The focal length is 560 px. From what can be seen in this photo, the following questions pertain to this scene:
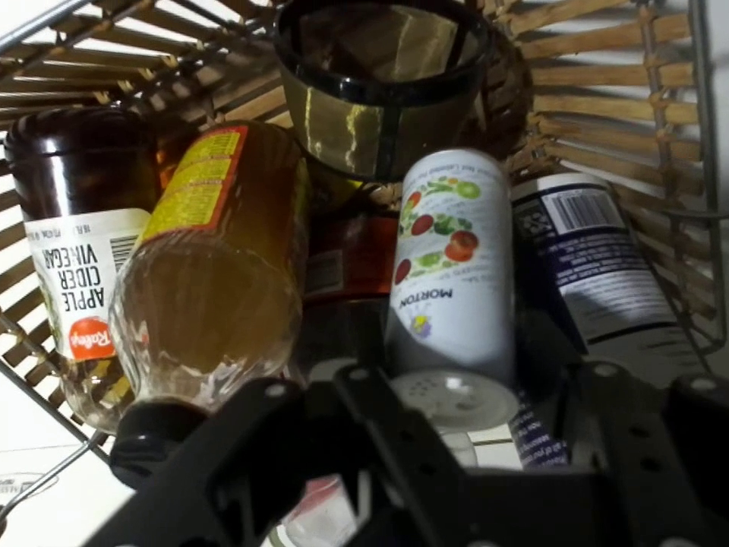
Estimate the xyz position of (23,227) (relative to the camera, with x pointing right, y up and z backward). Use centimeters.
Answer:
(-17.1, 2.3, -27.6)

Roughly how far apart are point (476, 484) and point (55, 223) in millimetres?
224

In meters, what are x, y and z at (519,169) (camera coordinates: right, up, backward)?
(0.086, 0.058, -0.313)

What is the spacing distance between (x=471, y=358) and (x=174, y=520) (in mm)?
93

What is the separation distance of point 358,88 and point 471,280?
0.08 m

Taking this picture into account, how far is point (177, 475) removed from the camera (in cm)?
9.2

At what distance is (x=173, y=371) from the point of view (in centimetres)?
17.8

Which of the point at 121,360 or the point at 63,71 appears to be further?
the point at 63,71

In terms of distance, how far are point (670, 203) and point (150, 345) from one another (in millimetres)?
218

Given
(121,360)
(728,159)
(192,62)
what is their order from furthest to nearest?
1. (728,159)
2. (192,62)
3. (121,360)

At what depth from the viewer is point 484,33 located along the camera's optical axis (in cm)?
22.8

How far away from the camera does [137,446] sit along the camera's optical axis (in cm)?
15.2

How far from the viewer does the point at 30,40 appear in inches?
7.54

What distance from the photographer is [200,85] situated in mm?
283

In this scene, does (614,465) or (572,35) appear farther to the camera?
(572,35)

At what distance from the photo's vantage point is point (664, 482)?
0.08 m

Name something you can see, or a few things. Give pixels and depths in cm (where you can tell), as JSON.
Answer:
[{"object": "mesh cup", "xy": [349, 130]}, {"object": "white container", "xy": [451, 273], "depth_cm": 16.7}]

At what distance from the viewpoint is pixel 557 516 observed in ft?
0.28
